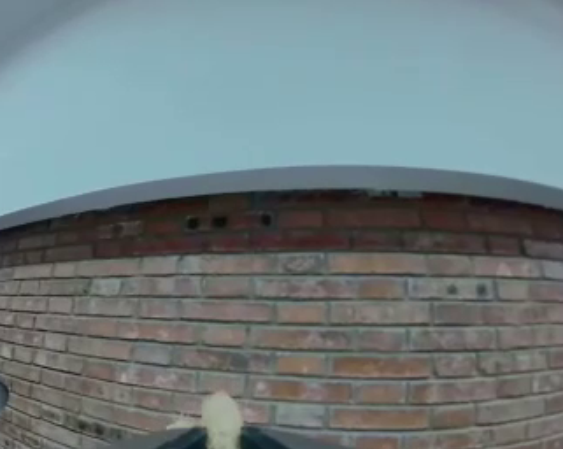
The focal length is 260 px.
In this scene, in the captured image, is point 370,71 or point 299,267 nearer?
point 299,267

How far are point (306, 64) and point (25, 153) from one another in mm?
941

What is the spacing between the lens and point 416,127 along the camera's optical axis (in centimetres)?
60.4

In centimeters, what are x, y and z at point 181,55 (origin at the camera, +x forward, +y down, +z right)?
(75.7, -53.9, -27.9)

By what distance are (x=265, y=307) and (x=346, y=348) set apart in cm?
20.3

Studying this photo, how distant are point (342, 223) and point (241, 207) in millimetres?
256

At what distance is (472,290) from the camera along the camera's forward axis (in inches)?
23.13

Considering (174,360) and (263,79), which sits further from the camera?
(263,79)

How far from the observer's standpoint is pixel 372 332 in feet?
1.823

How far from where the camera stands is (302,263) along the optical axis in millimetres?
625

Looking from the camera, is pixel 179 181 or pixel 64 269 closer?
pixel 179 181

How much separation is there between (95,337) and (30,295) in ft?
1.129

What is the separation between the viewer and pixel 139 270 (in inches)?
24.91

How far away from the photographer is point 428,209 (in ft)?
2.208

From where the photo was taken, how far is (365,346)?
543mm

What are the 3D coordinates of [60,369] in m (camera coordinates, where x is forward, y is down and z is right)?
(0.517, 0.392, -0.637)

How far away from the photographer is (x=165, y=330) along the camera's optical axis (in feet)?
1.856

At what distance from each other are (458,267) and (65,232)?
1.141 metres

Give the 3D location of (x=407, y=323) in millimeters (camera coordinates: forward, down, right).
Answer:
(561, 208, 293)

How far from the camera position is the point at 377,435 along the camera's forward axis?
0.459 m

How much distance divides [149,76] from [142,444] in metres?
0.923
